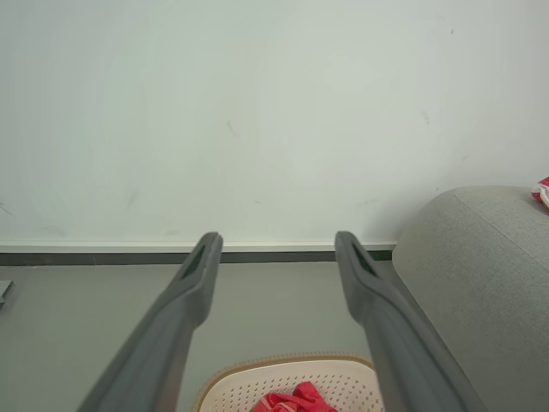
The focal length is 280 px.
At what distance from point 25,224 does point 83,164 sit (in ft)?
0.70

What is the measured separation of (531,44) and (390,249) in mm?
573

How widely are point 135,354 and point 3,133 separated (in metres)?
0.66

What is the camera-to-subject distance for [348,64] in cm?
54.3

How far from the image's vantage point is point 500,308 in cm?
42.7

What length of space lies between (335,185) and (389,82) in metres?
0.25

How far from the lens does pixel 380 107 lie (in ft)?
1.98

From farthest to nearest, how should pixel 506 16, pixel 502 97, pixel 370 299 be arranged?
1. pixel 502 97
2. pixel 506 16
3. pixel 370 299

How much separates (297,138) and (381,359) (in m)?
0.57

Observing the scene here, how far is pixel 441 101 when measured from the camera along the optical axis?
0.62 meters

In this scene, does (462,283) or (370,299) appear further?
(462,283)

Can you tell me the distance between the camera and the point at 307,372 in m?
0.43

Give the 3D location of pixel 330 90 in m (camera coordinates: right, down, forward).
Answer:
(0.112, -0.229, 0.565)

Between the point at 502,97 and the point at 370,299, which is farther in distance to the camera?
the point at 502,97

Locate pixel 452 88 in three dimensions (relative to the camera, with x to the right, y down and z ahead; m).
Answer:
(0.383, -0.253, 0.606)

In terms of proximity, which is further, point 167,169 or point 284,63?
point 167,169

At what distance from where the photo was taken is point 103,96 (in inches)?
19.55

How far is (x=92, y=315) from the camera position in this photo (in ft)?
1.88

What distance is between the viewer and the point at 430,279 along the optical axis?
0.57m

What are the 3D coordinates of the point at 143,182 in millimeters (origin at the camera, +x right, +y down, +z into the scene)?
(-280, -51, 596)

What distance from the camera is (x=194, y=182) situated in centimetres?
62.0

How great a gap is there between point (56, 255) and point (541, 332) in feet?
3.08

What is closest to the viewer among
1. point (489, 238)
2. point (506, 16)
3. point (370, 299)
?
point (370, 299)
